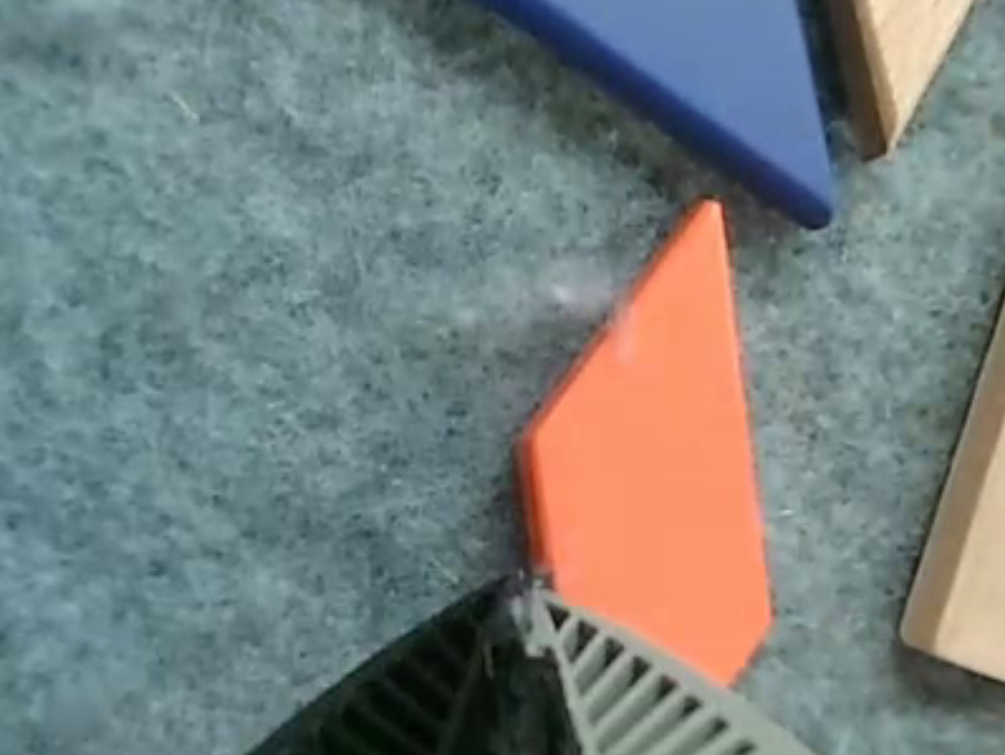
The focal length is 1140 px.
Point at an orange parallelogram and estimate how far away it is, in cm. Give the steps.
Position in the image: (647, 458)
Opposite edges: (515, 468), (750, 438)
Apparent span = √((750 − 515)² + (468 − 438)²) = 237 px
True span ≈ 2.6 cm
Depth = focal length × true span / apparent span = 1140 × 2.6 / 237 = 12.5 cm
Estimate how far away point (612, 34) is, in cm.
11.9
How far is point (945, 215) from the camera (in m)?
0.140
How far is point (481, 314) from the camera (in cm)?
12.6
